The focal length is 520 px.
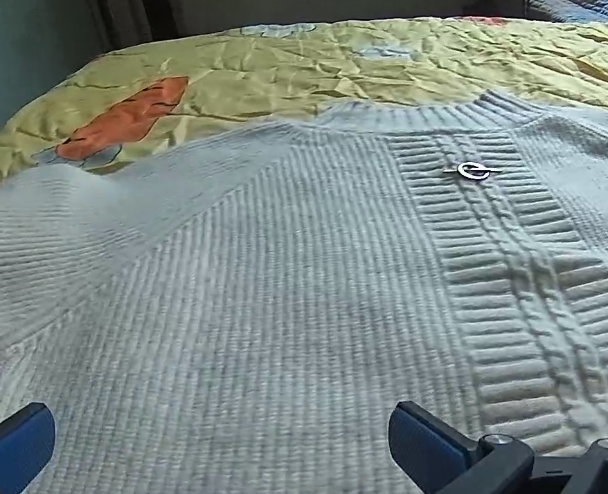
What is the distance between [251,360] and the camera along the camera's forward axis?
0.200 meters

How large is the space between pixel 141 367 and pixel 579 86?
39.0 centimetres

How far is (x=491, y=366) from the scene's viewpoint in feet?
0.611

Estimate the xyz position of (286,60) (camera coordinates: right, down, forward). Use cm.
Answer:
(-1.3, -17.5, 46.4)

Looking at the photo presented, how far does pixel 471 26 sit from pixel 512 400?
48.7 cm

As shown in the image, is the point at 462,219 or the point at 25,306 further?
the point at 462,219

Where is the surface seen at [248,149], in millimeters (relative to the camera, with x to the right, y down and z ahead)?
(-36, -64, 334)

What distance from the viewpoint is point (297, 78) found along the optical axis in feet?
1.358

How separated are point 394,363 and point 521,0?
1118mm

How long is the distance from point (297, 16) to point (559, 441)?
1.354 m

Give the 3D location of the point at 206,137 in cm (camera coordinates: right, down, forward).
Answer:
(-6.6, -7.6, 34.8)

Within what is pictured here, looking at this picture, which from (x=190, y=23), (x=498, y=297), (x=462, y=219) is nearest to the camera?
(x=498, y=297)

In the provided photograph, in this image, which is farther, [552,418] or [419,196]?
[419,196]

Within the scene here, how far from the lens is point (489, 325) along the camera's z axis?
0.669ft

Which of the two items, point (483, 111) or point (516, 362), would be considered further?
point (483, 111)

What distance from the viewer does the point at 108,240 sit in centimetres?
27.1

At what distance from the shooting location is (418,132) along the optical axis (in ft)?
1.085

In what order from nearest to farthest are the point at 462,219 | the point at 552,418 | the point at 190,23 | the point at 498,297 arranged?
the point at 552,418, the point at 498,297, the point at 462,219, the point at 190,23

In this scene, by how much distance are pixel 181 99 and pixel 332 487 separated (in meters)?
0.342

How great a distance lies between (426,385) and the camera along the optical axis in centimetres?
18.3

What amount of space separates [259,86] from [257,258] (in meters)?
0.209

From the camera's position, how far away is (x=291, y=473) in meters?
0.158

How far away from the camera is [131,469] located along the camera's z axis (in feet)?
0.524
